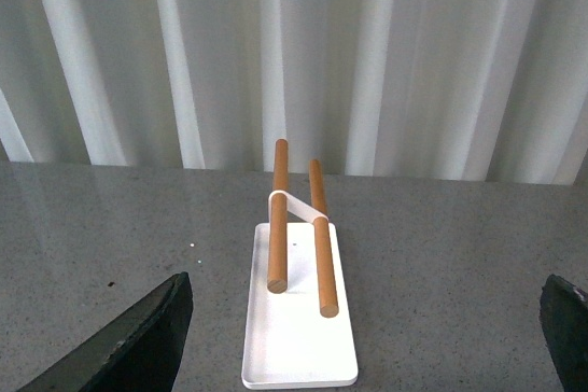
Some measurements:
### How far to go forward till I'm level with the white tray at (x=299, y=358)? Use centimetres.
Roughly 20.1 cm ahead of the tips.

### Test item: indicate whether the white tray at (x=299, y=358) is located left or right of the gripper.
Left, I think.

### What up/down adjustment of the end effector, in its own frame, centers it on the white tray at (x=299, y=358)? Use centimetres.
The gripper should go 26.3 cm down.

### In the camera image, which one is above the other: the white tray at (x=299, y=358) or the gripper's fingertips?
The gripper's fingertips appear above the white tray at (x=299, y=358) in the camera image.

